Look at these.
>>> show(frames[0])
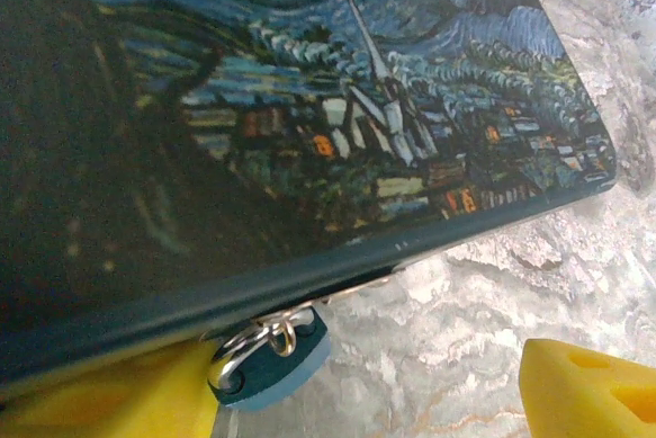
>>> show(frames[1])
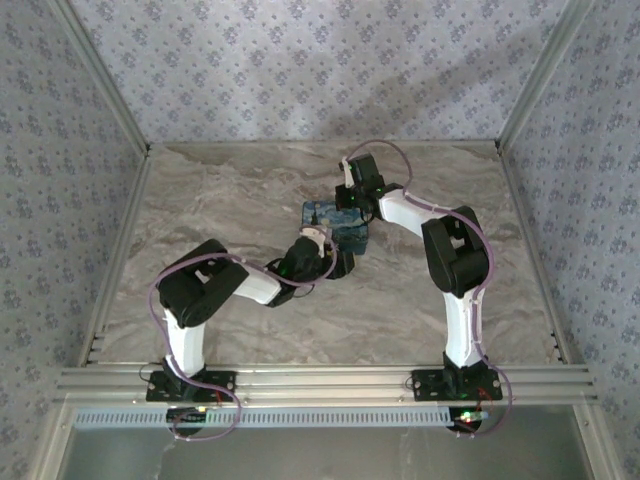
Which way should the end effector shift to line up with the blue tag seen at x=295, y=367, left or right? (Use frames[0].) left
